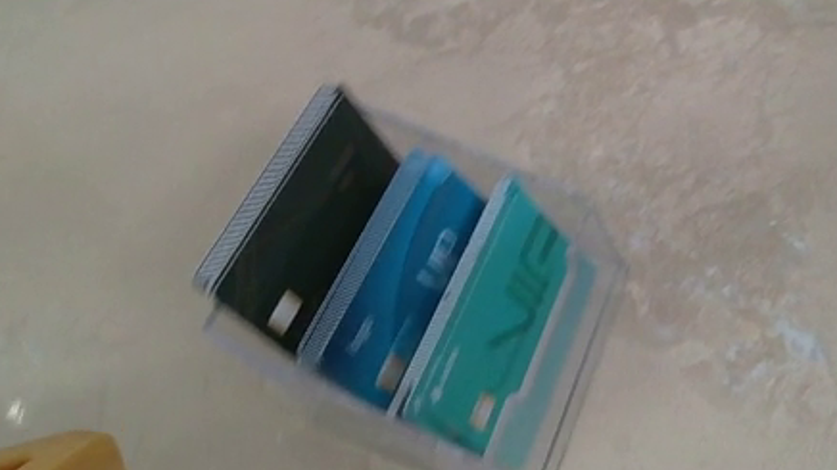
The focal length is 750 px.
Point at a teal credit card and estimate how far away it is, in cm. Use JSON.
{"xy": [478, 386], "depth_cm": 25.4}
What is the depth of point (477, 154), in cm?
34.2
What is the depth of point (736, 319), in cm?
29.6
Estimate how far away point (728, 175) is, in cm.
33.1
